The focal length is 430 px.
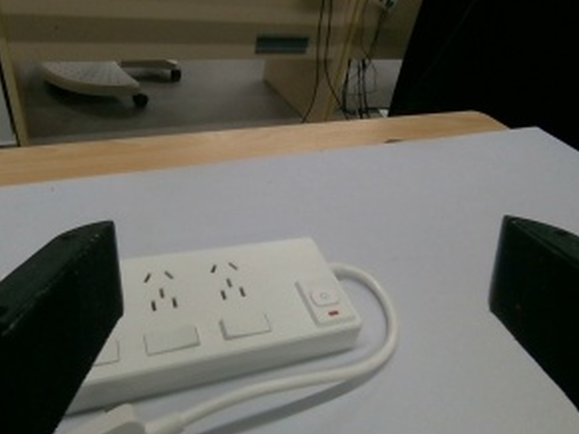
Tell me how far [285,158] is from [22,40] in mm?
1137

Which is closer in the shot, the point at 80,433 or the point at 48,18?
the point at 80,433

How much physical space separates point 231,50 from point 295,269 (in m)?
1.358

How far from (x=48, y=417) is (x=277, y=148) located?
470 mm

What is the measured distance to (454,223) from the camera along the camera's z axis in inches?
17.28

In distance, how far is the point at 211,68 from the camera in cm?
224.1

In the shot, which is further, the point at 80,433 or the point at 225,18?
the point at 225,18

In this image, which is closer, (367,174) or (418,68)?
(367,174)

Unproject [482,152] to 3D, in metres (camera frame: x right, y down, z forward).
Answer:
(0.255, -0.086, 0.589)

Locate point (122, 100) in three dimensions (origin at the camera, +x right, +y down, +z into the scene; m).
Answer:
(-0.708, -0.493, 1.769)

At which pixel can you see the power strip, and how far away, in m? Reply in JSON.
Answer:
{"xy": [223, 305], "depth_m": 0.268}

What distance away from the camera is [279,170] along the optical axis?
45.1cm

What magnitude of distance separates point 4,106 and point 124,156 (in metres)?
1.067

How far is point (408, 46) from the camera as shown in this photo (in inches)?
57.30

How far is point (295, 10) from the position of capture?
1507mm

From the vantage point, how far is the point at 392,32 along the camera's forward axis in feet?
5.657

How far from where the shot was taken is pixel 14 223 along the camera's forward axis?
31.6 cm

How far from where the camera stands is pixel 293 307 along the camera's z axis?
27.9 cm
